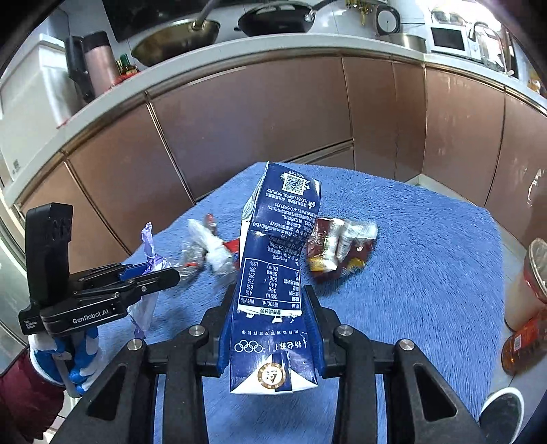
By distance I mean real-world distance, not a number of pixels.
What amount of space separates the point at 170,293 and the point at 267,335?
9.65 inches

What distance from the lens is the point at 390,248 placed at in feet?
0.793

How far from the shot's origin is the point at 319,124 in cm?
56.0

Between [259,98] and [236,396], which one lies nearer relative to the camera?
[236,396]

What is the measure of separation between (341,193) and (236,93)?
0.352m

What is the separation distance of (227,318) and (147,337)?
23.0 cm

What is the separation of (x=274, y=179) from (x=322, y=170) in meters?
0.334

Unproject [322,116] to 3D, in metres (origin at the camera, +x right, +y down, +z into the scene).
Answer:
(0.157, -0.368, 0.546)

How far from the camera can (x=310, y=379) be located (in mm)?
75

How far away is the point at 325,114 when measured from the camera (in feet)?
1.790

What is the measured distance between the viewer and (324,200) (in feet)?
1.125

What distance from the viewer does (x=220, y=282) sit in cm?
27.4

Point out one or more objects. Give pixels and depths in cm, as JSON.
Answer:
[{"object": "flattened blue carton", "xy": [274, 290], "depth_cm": 9.9}, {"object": "towel", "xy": [427, 256], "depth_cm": 21.4}]

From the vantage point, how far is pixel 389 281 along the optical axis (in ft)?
0.693

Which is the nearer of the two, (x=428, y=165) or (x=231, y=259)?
(x=231, y=259)

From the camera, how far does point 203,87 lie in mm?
380

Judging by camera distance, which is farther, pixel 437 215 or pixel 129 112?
pixel 129 112

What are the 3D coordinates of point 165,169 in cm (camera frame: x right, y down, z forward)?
(-25.9, -17.0, 45.5)
